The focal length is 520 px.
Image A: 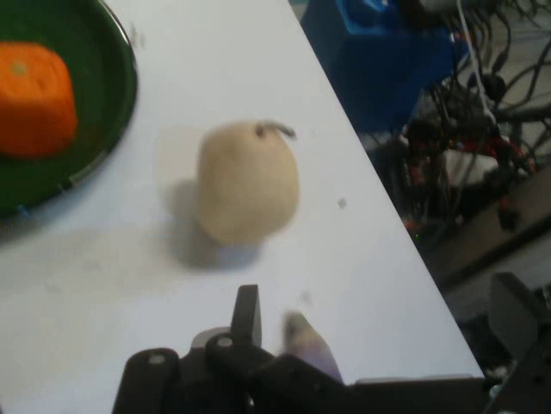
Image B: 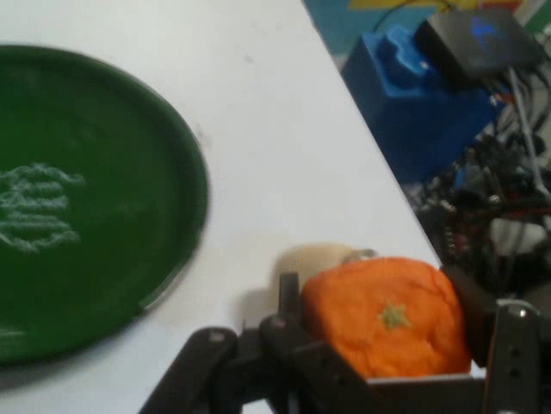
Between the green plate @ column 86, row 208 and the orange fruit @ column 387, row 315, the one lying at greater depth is the green plate.
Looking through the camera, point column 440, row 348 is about 0.146 m away.
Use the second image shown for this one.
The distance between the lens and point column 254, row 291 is 0.356 m.
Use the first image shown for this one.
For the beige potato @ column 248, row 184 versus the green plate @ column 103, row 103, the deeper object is the green plate.
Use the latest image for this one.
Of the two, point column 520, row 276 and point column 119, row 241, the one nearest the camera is point column 119, row 241.
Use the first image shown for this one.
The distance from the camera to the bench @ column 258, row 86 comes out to 0.441 m.
